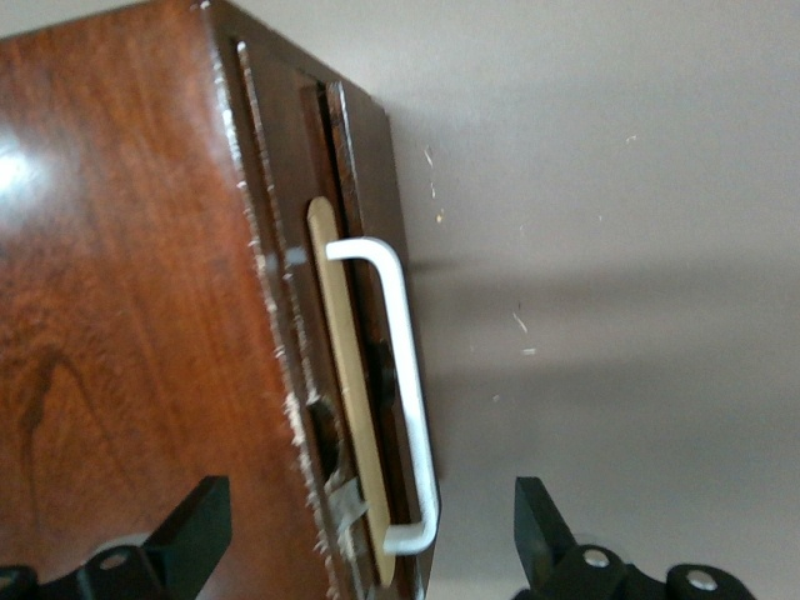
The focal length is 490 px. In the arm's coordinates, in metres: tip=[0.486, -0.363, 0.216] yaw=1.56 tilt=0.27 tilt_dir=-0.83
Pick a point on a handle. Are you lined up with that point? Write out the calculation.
Handle: at (406, 389)
Where the gripper would land: (410, 398)
Gap right in the picture ~ -0.002 m
Gap up in the picture ~ 0.005 m
Picture right, in the arm's axes = (cos(yaw), sin(yaw)) = (cos(1.56), sin(1.56)) = (0.011, 1.000)
Picture up, in the arm's axes = (-sin(yaw), cos(yaw)) = (-1.000, 0.011)
Move = gap right * picture right + gap up * picture up = -0.002 * (0.011, 1.000) + 0.005 * (-1.000, 0.011) = (-0.005, -0.002) m
Goal = tip + move = (0.486, -0.363) + (-0.005, -0.002) = (0.481, -0.365) m
Distance to move = sqrt((-0.005)**2 + (-0.002)**2) = 0.005 m
Lined up (within 0.02 m)? 0.005 < 0.02, so yes
